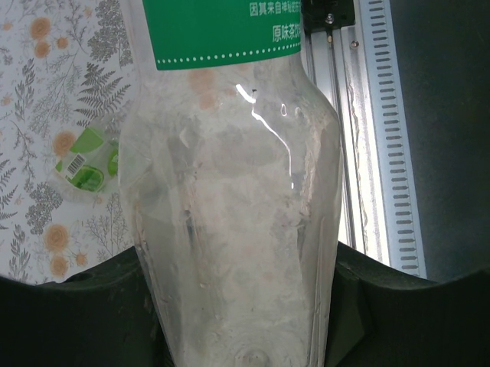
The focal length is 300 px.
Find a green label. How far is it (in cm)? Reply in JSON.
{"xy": [194, 34], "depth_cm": 5.5}
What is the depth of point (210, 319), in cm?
7.6
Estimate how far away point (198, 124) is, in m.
0.063
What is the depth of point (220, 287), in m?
0.072
